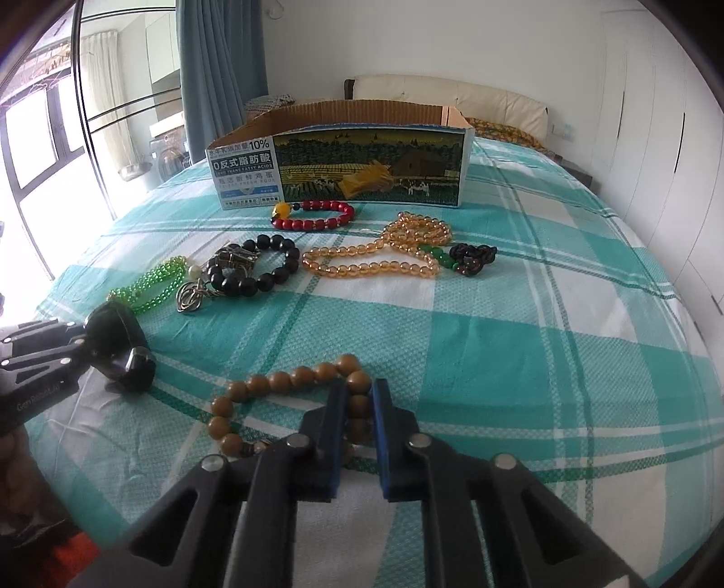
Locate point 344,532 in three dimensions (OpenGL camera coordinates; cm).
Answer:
(-0.5, -8.7, -8.5)

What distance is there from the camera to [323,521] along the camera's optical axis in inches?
3.47

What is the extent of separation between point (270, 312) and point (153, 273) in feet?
0.473

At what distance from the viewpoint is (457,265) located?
0.189 metres

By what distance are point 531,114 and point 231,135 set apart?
248.0 cm

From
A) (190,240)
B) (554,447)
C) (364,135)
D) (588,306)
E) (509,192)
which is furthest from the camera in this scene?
(509,192)

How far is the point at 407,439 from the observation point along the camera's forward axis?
79 millimetres

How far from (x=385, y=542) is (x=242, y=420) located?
0.086m

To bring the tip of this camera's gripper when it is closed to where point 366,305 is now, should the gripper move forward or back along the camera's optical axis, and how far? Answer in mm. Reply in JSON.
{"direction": "forward", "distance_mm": 41}

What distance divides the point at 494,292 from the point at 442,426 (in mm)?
104

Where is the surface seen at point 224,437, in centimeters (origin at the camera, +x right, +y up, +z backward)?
(-6.0, -5.7, -10.8)

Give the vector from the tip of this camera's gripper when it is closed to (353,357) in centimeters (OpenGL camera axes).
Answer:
(-0.3, 1.4, -0.8)

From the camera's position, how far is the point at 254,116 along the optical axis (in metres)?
1.782

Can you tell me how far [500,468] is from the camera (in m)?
0.062

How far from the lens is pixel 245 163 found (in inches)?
9.77

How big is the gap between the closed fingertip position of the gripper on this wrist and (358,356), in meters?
0.021

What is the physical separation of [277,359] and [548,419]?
0.485 ft

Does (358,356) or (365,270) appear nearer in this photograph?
(358,356)

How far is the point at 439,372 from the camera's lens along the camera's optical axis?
13.5 cm

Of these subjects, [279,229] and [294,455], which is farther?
[279,229]

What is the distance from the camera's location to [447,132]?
0.674ft

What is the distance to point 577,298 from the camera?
0.543 ft

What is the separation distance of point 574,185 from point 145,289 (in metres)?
0.647

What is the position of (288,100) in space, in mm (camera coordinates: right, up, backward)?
(-620, 1954, -1947)

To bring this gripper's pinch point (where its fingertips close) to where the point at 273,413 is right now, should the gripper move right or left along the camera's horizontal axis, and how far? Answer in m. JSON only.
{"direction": "left", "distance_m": 0.041}

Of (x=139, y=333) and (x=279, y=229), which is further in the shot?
(x=279, y=229)

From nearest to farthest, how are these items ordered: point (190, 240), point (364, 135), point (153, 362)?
point (153, 362) → point (364, 135) → point (190, 240)
